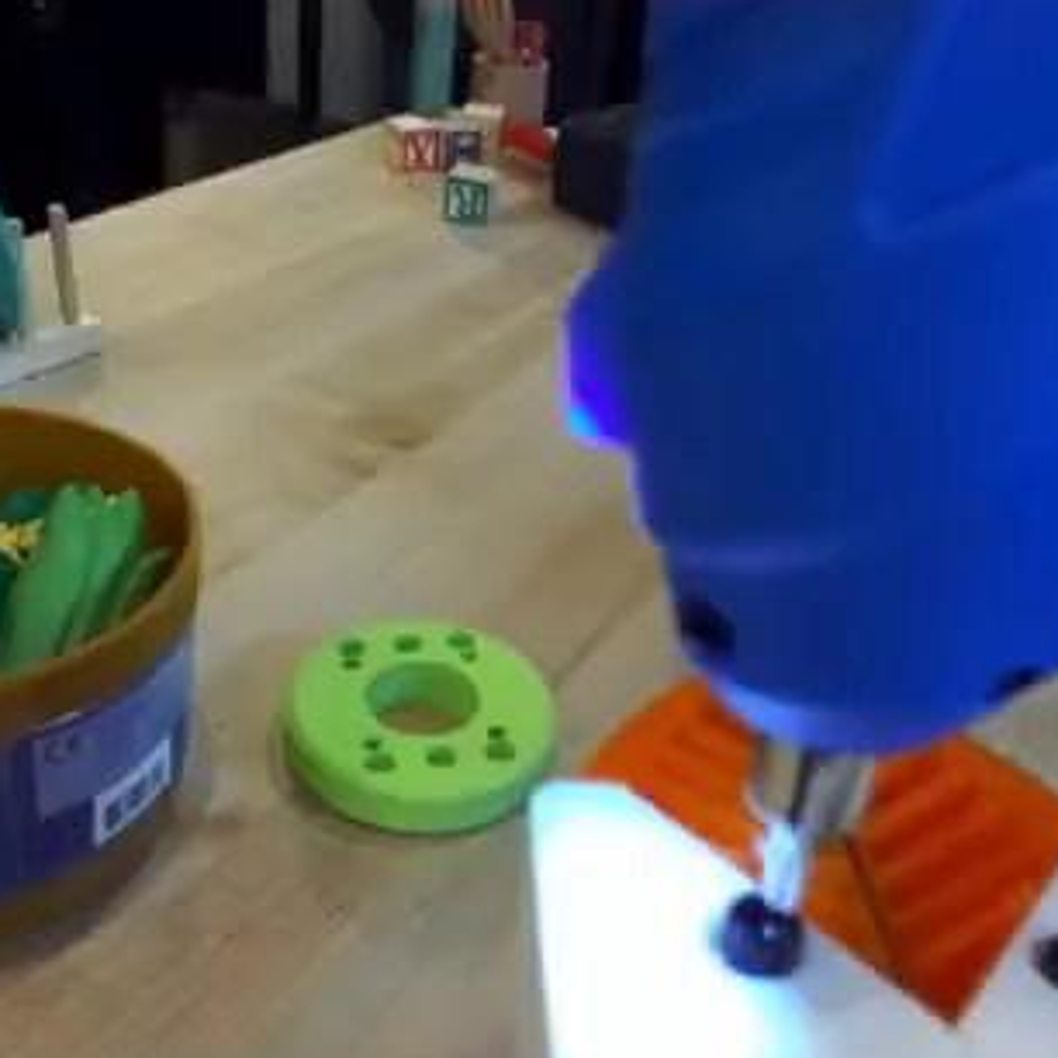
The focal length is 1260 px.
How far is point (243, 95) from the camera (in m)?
2.73
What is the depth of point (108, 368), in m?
0.62
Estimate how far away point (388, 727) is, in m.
0.40
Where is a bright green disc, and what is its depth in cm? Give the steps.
Location: (423, 707)
Opposite edges: (285, 727), (551, 727)
Span in pixels = 551 - 285 = 266 px
Actual span ≈ 8.5 cm
Depth = focal length * actual span / span in pixels = 1260 * 8.5 / 266 = 40.3 cm
